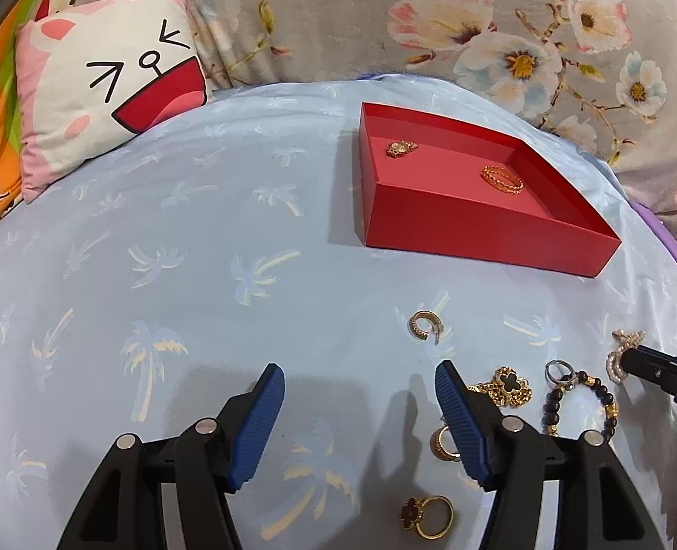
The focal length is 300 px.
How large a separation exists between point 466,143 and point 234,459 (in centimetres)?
43.3

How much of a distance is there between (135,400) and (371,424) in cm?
11.5

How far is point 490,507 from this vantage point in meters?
0.09

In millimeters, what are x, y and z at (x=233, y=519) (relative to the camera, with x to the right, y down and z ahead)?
(-44, 96, 83)

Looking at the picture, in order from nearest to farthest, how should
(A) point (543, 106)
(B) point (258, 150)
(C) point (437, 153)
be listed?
(B) point (258, 150) → (C) point (437, 153) → (A) point (543, 106)

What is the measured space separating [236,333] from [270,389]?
2.19 inches

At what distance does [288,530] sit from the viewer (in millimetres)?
83

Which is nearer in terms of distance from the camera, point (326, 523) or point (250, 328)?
point (326, 523)

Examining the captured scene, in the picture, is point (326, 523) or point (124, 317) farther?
point (124, 317)

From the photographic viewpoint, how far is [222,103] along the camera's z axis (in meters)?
0.38

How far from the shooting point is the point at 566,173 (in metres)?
0.39

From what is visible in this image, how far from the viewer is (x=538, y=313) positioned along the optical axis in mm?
174

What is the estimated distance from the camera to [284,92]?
441mm

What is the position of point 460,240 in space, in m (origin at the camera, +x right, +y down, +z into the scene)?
(0.085, -0.025, 0.195)

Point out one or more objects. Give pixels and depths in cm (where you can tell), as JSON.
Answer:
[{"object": "gold hoop earring", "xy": [422, 325]}, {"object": "black clover gold chain", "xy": [505, 385]}, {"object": "floral blanket", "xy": [551, 47]}, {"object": "cat-face pillow", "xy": [106, 90]}, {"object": "dark bead bracelet", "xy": [580, 404]}, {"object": "red open box", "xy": [478, 225], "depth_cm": 18.4}]

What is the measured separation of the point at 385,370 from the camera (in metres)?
0.14

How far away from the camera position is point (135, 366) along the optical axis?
0.12 meters

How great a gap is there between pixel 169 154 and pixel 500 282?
37.4 cm
